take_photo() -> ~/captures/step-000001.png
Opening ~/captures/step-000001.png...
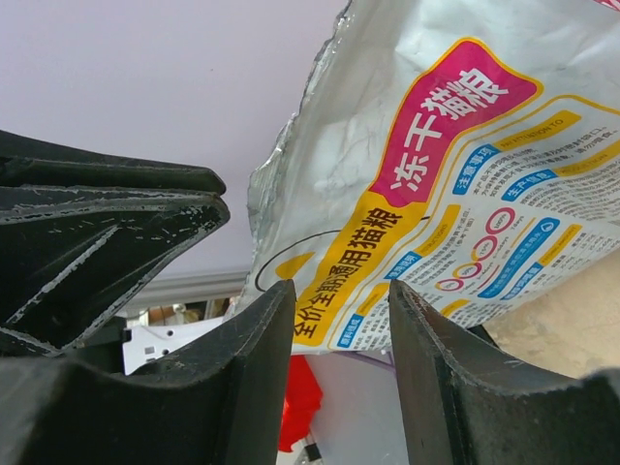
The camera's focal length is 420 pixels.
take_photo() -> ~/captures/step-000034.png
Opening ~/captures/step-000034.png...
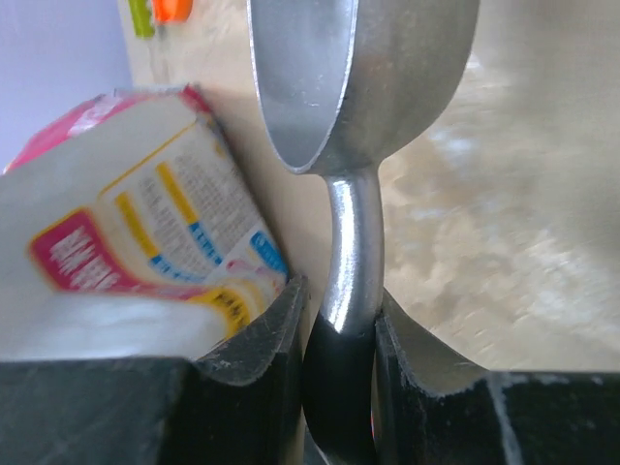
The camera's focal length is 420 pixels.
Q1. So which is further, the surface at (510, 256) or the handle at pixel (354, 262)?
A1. the surface at (510, 256)

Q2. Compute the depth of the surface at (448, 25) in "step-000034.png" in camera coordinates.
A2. 9.3 centimetres

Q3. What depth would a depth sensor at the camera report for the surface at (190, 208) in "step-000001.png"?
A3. 15.1 centimetres

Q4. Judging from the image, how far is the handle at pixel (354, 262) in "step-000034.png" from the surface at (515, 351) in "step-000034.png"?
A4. 10.7 centimetres

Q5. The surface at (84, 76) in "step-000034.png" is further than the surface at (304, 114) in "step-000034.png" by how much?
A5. 50.6 centimetres

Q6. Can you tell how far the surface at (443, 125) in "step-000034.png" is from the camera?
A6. 17.0 centimetres

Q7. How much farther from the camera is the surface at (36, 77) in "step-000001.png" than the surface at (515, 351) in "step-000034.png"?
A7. 29.9 centimetres

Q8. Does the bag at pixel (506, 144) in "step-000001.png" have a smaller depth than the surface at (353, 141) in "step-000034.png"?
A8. no

